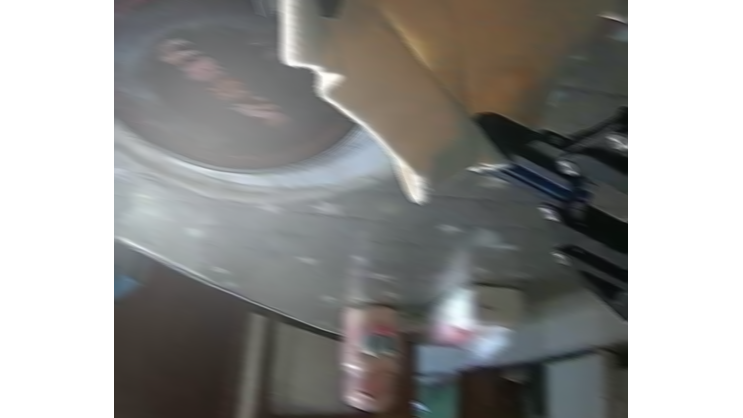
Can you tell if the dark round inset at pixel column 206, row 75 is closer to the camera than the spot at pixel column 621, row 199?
yep
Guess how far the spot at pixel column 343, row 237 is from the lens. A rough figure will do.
about 23 inches
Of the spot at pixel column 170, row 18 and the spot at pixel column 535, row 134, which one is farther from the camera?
the spot at pixel column 170, row 18
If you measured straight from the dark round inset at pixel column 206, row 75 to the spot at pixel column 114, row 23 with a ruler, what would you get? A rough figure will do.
about 3 inches
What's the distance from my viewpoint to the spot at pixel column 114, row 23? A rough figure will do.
about 12 inches
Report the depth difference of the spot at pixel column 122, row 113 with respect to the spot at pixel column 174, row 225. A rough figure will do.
about -7 inches
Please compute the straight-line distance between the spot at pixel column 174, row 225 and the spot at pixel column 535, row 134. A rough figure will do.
about 18 inches
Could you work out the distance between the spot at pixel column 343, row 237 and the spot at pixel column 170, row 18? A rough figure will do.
about 13 inches
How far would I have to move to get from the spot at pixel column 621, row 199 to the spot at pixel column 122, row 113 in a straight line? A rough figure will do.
about 19 inches
